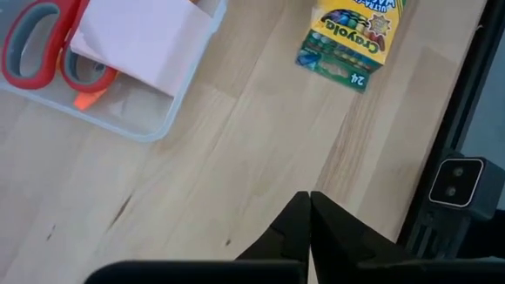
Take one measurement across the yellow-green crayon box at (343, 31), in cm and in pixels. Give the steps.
Physical size ≈ 7.4 cm
Edge pixels: (311, 19), (390, 48)
Apparent size = √((390 - 311)² + (48 - 19)²) = 84 px
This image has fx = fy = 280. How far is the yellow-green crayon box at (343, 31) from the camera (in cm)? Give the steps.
Depth = focal length · physical size / apparent size = 280 · 7.4 / 84 = 24.7 cm
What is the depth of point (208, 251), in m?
0.237
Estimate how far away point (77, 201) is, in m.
0.220
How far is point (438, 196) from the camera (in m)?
0.257
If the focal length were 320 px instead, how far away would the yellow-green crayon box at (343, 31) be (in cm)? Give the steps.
Depth = focal length · physical size / apparent size = 320 · 7.4 / 84 = 28.2 cm
